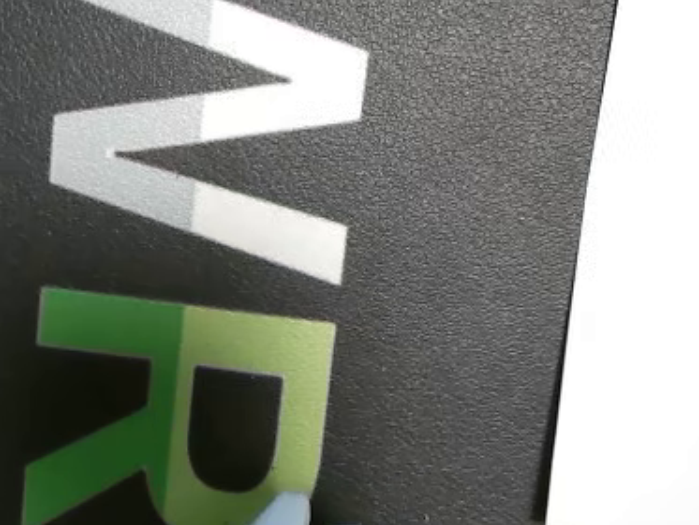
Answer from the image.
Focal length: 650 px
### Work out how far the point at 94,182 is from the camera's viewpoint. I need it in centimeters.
~9.2 cm

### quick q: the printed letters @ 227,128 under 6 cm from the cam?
nope

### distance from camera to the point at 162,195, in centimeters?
~9.3 cm

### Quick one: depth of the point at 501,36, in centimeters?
~9.3 cm

